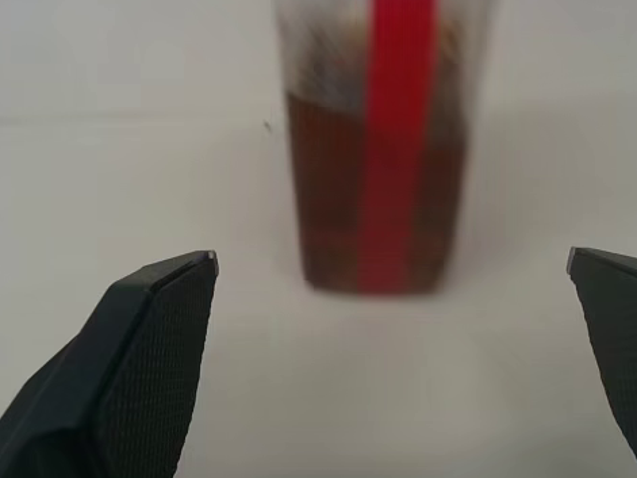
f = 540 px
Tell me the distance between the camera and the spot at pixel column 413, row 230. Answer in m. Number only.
0.131
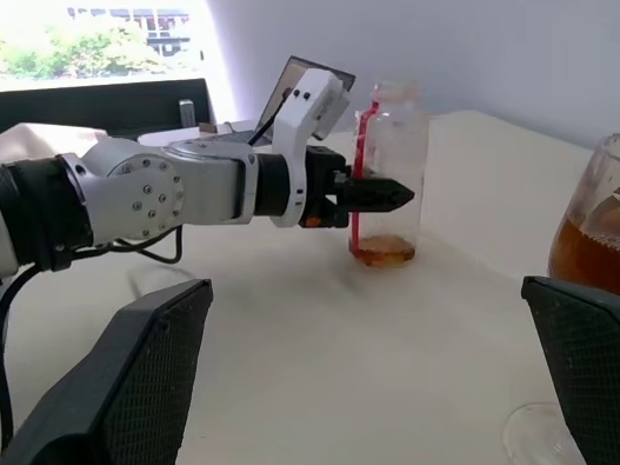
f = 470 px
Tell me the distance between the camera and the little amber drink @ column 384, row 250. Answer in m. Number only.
0.405
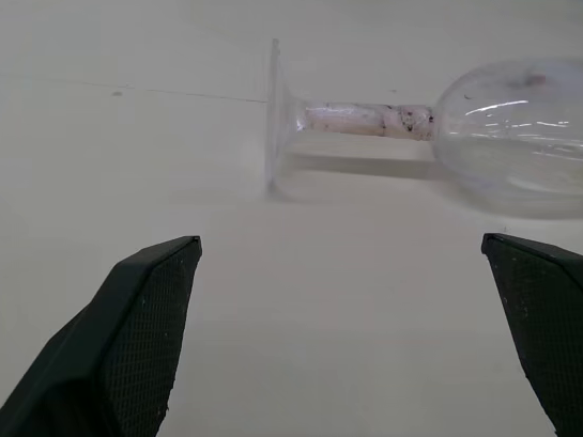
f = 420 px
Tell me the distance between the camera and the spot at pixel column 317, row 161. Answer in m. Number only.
0.253
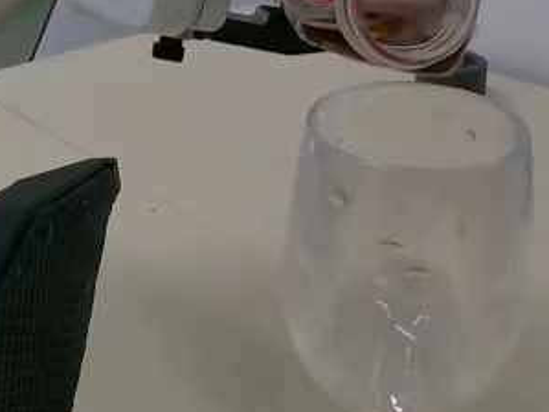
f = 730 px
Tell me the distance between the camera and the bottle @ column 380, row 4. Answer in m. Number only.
0.204
